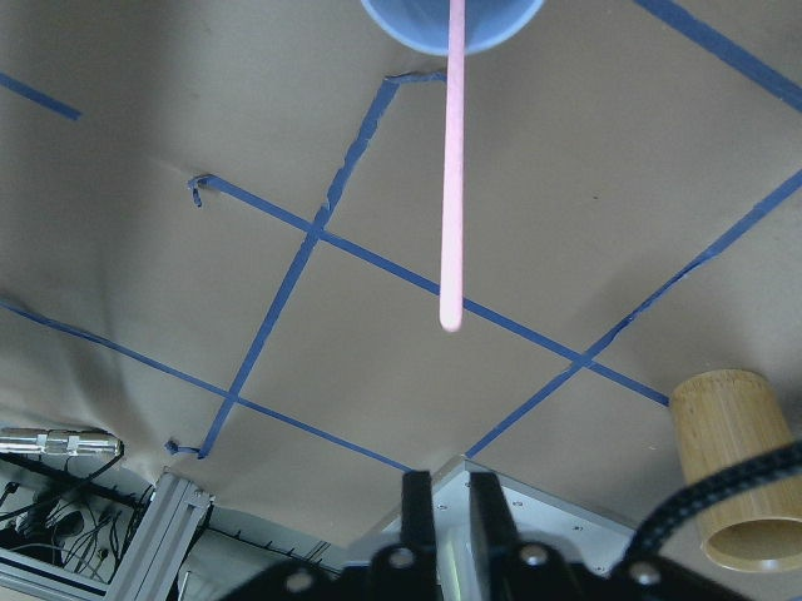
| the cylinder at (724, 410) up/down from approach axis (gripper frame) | 5.2 cm down |
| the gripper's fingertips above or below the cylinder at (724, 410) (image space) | below |
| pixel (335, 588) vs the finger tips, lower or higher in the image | lower |
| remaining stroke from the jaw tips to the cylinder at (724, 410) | 28.0 cm |
